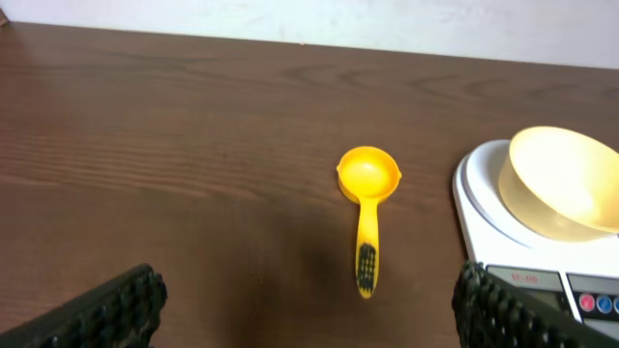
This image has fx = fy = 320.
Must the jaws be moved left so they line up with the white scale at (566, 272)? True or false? False.
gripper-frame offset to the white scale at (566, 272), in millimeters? The TCP reaches the white scale at (566, 272) after a tool-frame translation of 226 millimeters right, 127 millimeters down and 139 millimeters forward.
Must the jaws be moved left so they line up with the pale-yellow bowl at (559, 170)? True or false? False.
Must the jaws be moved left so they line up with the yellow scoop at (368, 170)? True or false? False.
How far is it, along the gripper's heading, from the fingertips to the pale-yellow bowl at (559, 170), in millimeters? Around 226 millimeters to go.
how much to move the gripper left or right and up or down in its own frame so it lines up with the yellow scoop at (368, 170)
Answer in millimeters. It's 63 millimeters right and 76 millimeters down in the gripper's frame.
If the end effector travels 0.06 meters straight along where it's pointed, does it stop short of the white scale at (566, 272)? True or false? True.
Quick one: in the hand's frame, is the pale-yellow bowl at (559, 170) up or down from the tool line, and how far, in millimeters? Move the gripper 68 millimeters down.
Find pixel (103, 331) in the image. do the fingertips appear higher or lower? The fingertips are higher in the image.
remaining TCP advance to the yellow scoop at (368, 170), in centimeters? 24.2 centimeters.
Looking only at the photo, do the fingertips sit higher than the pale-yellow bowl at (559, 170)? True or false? False.
